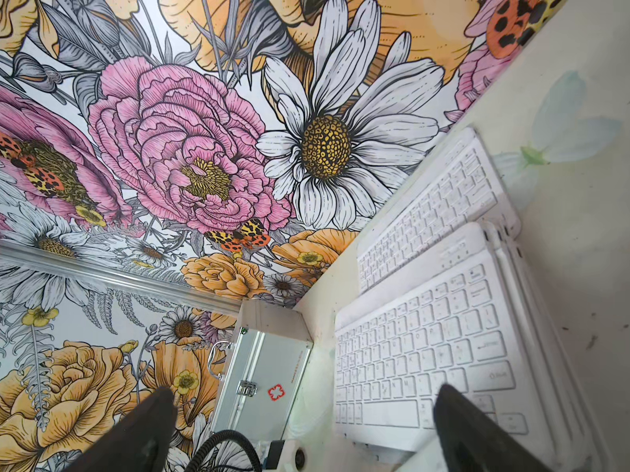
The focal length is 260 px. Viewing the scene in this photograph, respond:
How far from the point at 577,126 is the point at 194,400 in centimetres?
87.7

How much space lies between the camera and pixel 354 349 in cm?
33.0

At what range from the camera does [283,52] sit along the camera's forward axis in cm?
32.0

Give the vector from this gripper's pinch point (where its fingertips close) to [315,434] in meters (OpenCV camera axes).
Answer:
(0.004, 0.272, 0.360)

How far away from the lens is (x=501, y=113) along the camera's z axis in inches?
11.20

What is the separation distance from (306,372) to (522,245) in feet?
1.55

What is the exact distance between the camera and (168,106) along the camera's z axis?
0.38 m

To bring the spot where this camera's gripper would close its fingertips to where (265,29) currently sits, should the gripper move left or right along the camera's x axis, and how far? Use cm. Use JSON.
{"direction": "left", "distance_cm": 5.4}

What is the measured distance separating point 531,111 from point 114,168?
0.61 metres

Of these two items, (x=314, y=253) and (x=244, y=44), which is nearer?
(x=244, y=44)

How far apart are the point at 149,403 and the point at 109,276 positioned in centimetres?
87.7

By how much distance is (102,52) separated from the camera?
1.103 ft

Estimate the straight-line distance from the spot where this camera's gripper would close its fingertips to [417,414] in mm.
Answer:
173

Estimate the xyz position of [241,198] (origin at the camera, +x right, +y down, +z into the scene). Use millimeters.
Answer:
(-142, -65, 503)

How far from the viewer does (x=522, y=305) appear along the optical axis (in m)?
0.17

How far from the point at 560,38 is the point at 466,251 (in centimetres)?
20.1

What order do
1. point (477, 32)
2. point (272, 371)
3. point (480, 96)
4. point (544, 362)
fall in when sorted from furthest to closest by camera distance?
point (272, 371), point (480, 96), point (477, 32), point (544, 362)

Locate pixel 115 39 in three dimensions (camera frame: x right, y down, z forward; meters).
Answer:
(-0.247, -0.226, 0.324)

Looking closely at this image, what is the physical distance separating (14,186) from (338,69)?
699mm

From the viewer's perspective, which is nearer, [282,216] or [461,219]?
[461,219]

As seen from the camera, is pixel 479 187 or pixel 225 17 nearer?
pixel 479 187

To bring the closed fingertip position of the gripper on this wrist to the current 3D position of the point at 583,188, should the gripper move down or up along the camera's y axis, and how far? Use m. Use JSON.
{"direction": "up", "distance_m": 0.085}

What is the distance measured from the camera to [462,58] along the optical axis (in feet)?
1.03

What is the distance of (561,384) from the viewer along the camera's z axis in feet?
0.52

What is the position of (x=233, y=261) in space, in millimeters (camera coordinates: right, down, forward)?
(-213, 64, 673)

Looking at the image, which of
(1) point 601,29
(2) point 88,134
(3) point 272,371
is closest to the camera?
(1) point 601,29

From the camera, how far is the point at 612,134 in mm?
190
